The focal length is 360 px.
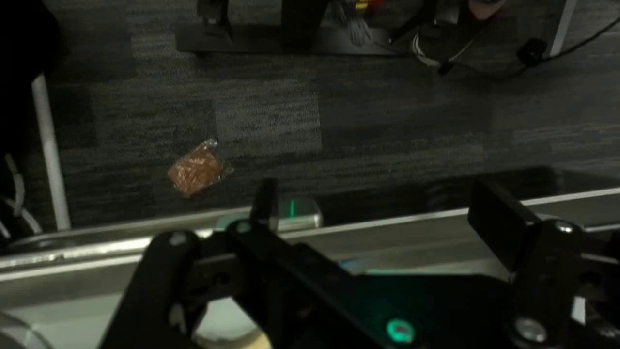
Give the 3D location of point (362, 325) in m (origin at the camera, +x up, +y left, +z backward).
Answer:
(-0.029, -0.010, -0.069)

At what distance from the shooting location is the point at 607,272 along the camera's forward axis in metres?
0.11

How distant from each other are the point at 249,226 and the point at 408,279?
51mm

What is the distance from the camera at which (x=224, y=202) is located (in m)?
1.32

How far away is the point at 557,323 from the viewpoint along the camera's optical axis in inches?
2.71

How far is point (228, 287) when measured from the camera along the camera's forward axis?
115 millimetres

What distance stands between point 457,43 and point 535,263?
140.9 cm

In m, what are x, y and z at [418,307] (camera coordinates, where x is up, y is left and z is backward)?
(-0.030, -0.024, -0.082)

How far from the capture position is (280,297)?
94mm

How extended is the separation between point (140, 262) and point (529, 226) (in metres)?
0.12

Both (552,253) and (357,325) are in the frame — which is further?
(552,253)

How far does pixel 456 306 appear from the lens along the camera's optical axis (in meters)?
0.08

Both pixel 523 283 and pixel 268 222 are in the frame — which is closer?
pixel 523 283

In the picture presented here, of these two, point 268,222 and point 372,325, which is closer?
point 372,325

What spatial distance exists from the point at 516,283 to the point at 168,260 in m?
0.09

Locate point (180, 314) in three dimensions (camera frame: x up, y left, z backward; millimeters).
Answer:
(-32, 31, -83)

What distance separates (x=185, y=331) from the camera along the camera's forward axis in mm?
90

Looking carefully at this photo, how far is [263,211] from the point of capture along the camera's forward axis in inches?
4.96

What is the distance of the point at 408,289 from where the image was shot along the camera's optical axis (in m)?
0.09

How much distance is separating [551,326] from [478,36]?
5.024ft

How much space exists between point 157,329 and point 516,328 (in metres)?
0.07
